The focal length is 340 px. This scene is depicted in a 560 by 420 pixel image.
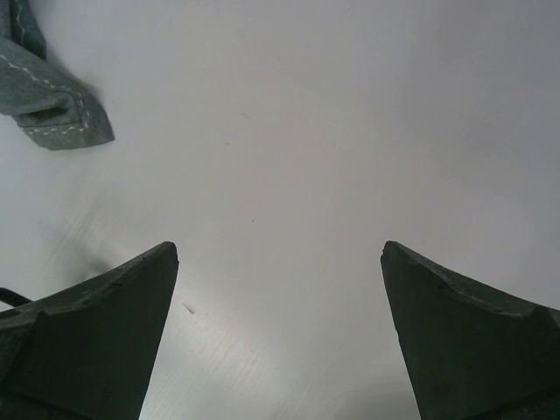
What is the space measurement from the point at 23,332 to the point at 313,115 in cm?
31.2

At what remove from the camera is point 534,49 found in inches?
12.44

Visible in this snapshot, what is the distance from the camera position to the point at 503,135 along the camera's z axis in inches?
12.51

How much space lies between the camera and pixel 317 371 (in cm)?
33.6

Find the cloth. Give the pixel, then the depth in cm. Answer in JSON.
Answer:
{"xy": [52, 105], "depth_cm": 35.2}

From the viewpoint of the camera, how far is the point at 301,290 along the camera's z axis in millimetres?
339

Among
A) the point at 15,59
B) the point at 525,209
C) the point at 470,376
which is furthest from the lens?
the point at 15,59

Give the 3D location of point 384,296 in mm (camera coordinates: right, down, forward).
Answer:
(98, 83, 329)

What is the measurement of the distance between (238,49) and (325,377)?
343 mm

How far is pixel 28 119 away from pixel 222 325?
0.991ft

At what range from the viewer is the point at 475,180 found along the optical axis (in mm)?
320

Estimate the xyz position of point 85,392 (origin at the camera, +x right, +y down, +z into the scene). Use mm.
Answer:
(-46, 43, 79)

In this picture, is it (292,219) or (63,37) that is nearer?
(292,219)

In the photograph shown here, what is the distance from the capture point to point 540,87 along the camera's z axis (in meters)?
0.32

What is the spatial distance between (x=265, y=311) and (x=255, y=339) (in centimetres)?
3.0

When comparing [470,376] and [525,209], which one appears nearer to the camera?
[470,376]

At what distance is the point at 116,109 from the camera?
36.8 centimetres

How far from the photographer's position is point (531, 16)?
31.7 centimetres
